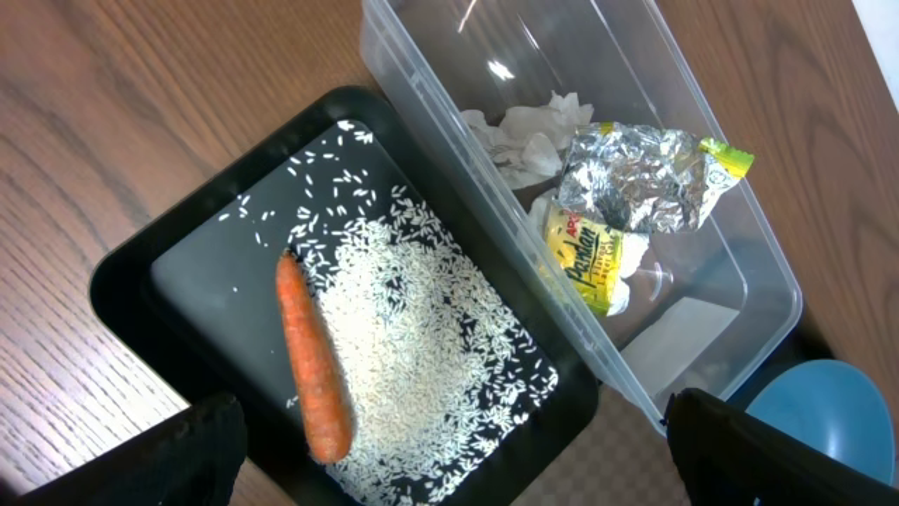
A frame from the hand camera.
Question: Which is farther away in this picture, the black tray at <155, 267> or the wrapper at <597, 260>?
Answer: The wrapper lies farther out.

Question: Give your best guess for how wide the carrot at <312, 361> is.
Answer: Roughly 2.6 cm.

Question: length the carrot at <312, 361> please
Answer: 12.9 cm.

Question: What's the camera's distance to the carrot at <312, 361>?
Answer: About 27.2 cm.

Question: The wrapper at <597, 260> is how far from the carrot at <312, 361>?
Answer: About 19.5 cm, straight-line.

